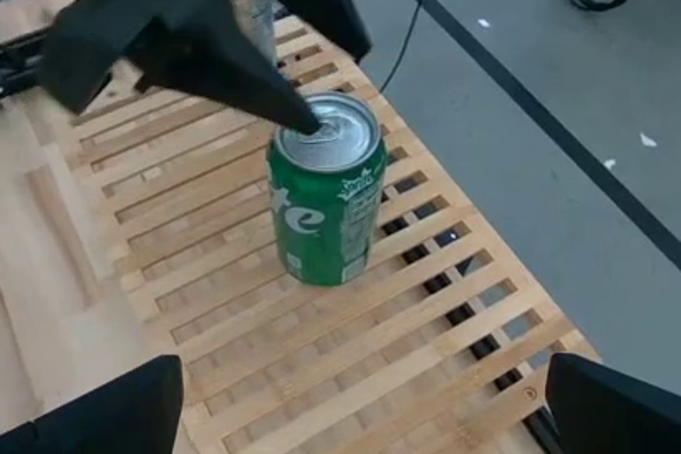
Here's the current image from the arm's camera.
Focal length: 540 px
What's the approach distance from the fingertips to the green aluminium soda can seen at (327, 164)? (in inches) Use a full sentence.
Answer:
The along-axis distance from the fingertips to the green aluminium soda can seen at (327, 164) works out to 6.9 inches.
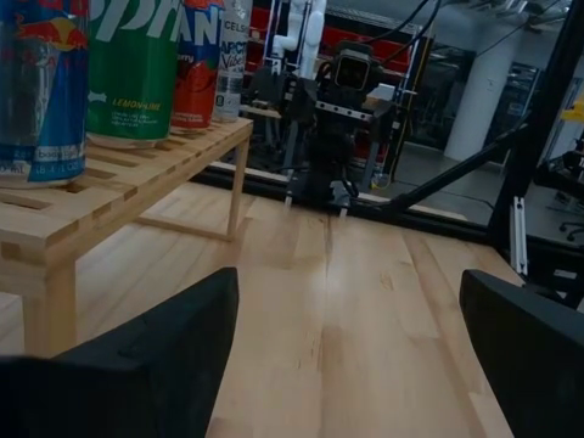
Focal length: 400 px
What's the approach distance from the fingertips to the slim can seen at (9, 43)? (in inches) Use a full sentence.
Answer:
The along-axis distance from the fingertips to the slim can seen at (9, 43) works out to 2.5 inches.
